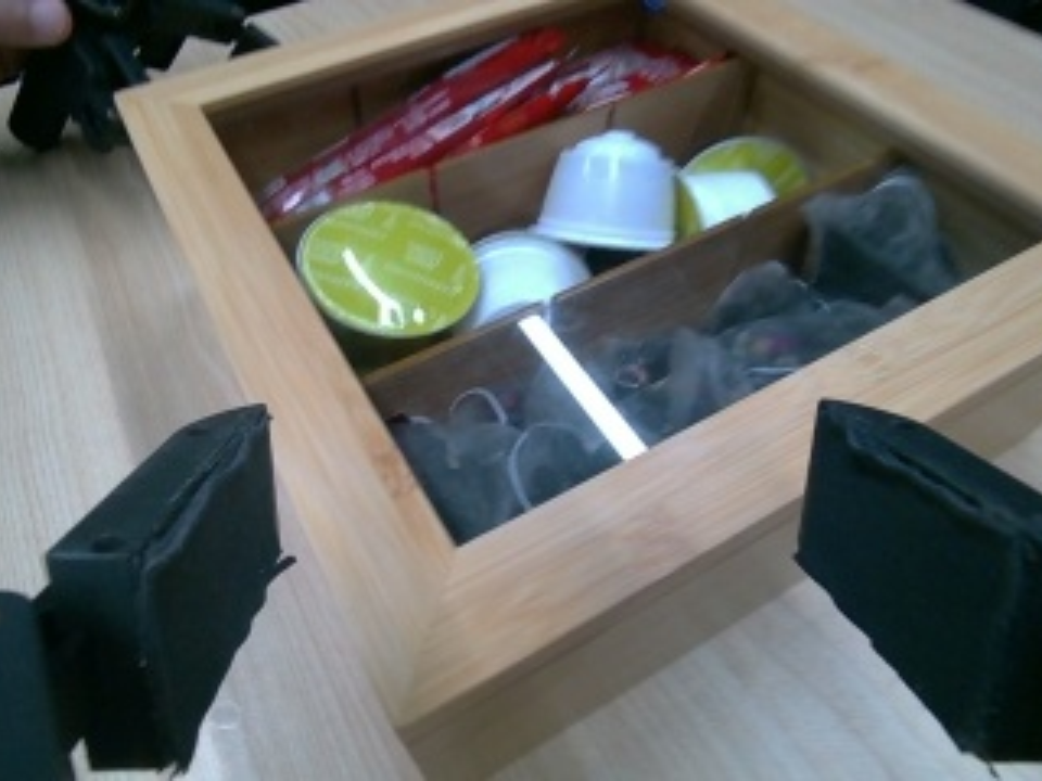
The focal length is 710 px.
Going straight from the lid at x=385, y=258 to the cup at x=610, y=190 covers 7.5 centimeters.
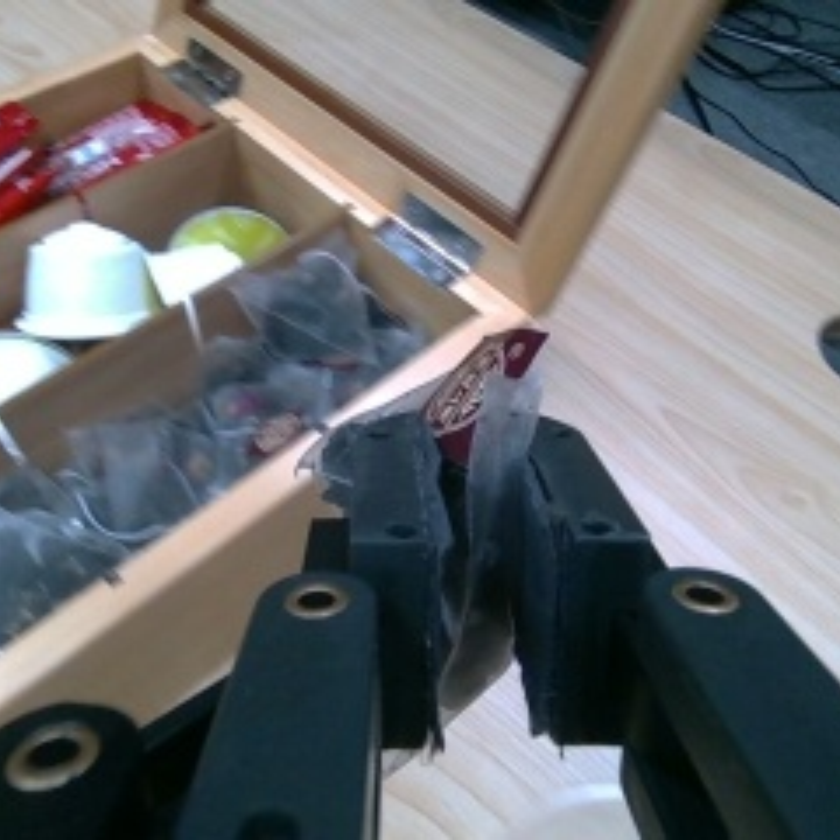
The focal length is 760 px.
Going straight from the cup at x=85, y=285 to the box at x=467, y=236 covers 13.0 centimeters.
